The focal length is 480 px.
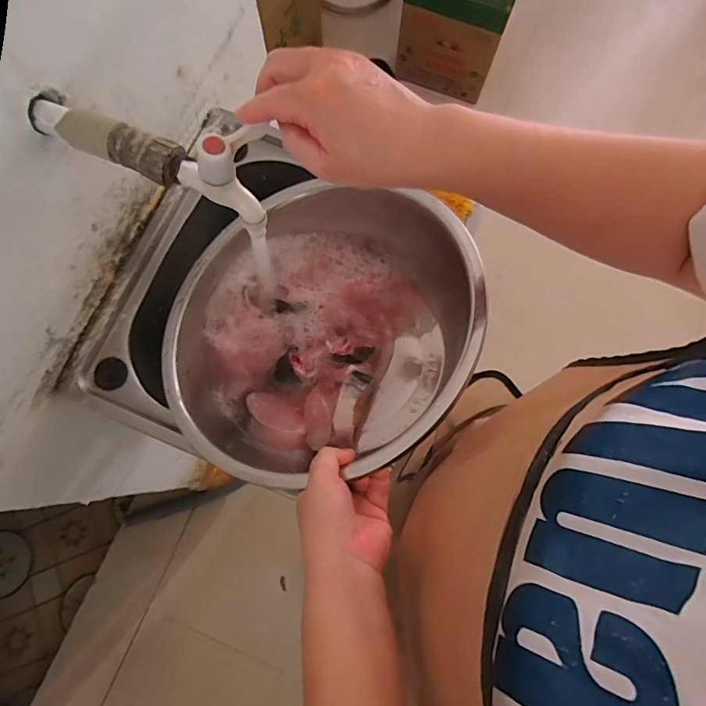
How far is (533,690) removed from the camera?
0.179 m

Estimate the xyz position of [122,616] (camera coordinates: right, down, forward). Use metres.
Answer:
(-0.619, 0.707, 1.275)

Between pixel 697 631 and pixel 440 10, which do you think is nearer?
pixel 697 631

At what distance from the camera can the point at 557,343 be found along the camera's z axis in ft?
4.747

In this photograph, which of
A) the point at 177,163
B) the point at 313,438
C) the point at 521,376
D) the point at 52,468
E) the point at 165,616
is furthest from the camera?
the point at 521,376

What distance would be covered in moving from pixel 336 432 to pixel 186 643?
3.540 ft

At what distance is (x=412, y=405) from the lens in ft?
1.755

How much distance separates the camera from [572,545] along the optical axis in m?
0.203

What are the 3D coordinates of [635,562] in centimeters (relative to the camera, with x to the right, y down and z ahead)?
(10.9, 8.1, 18.3)

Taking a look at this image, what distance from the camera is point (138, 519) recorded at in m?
1.296

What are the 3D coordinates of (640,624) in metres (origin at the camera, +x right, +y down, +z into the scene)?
(0.099, 0.093, 0.163)

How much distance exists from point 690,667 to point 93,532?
1.545 m

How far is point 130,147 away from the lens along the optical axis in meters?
0.382

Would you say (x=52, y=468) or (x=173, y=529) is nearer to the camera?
(x=52, y=468)

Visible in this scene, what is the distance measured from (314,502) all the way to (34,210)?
36.3 centimetres

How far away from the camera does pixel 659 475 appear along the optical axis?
186mm

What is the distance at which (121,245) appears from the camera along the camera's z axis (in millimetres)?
562

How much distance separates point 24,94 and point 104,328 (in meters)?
0.259

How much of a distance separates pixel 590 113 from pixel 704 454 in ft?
7.261

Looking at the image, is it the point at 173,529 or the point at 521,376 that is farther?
the point at 521,376

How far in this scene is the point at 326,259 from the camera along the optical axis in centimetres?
58.2

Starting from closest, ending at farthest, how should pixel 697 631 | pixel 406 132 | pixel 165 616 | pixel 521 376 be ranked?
pixel 697 631
pixel 406 132
pixel 165 616
pixel 521 376

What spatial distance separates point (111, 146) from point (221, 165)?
0.108m
